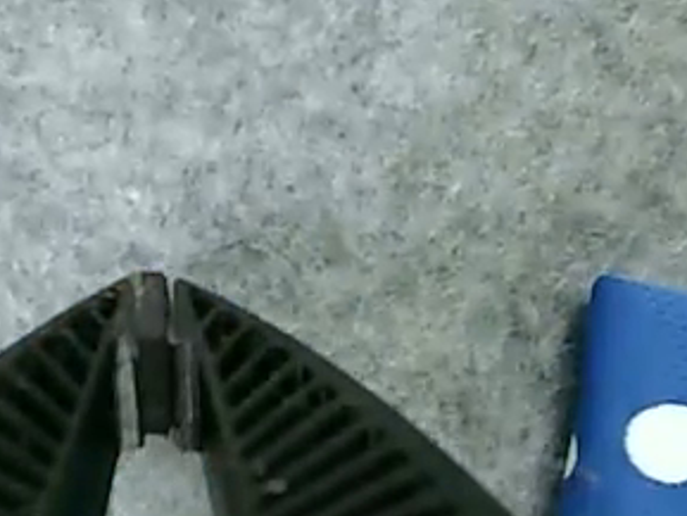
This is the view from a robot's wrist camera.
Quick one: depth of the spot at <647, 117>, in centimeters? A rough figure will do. Somewhere near 15 centimeters.
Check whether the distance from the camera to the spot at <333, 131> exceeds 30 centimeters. no
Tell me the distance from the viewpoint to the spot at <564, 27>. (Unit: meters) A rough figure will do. Depth: 0.15 meters.
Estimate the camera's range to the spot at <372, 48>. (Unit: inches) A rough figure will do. Somewhere near 6 inches.
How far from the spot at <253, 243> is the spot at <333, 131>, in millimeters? approx 18 millimeters
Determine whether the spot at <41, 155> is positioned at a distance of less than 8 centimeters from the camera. no
